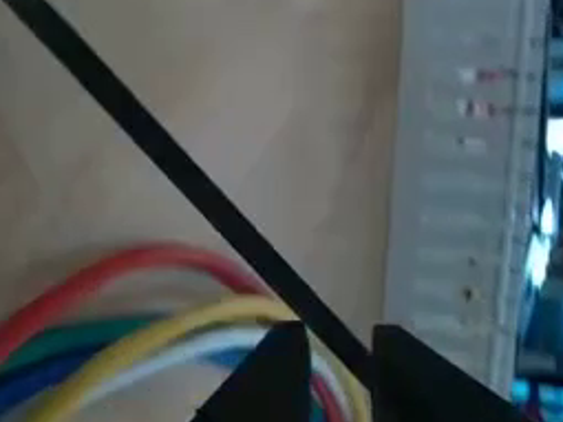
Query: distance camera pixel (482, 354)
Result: Maybe 279 millimeters.
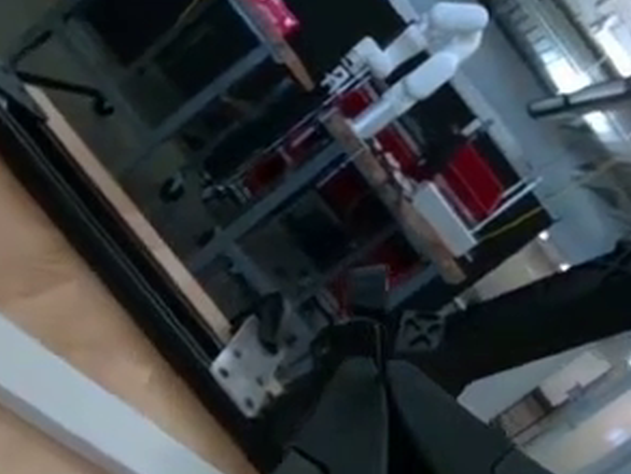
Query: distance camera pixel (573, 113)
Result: Maybe 4149 millimeters.
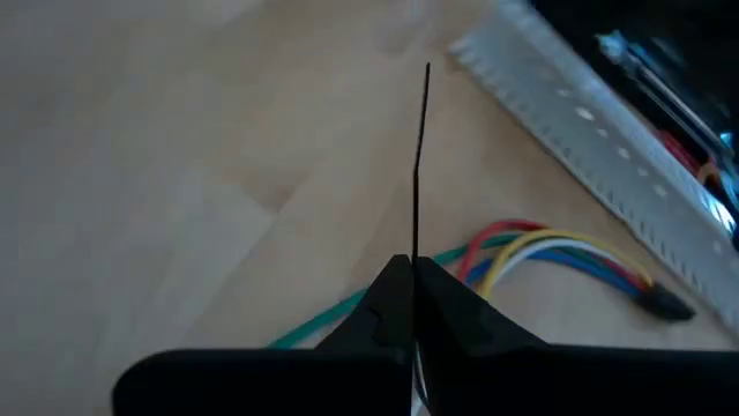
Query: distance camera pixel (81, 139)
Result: Maybe 141 millimeters.
